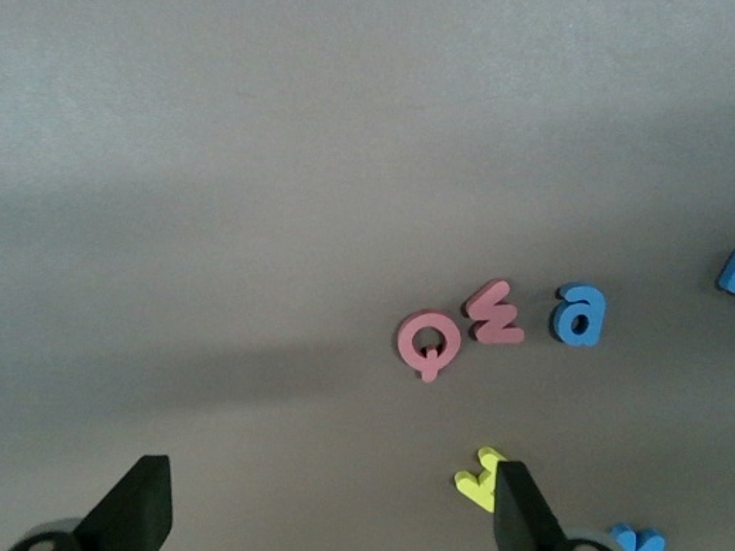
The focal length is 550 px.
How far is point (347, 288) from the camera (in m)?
0.283
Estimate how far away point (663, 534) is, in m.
0.339
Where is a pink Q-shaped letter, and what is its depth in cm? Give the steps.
Position in the image: (428, 361)
Edges: (406, 319), (450, 363)
Size in the image = sqrt((450 - 406)^2 + (363 - 319)^2) = 62 px
True size: about 3.4 cm
Depth = focal length * true size / size in the image = 550 * 3.4 / 62 = 30.2 cm
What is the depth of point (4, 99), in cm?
24.8
